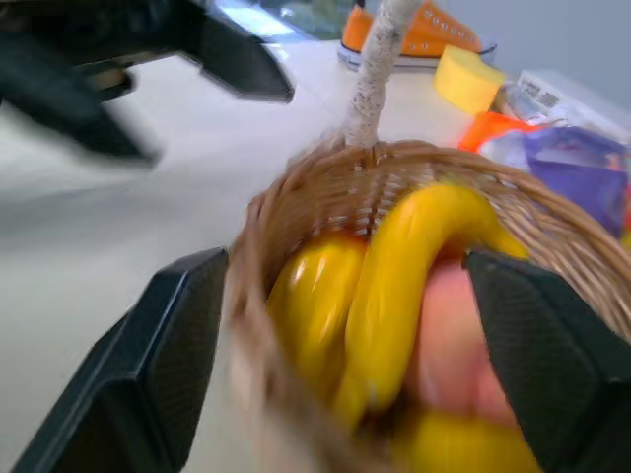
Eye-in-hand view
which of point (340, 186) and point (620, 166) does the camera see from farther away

point (620, 166)

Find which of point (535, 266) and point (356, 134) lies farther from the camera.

point (356, 134)

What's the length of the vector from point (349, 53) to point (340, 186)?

approximately 389mm

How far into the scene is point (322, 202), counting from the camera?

approximately 232mm

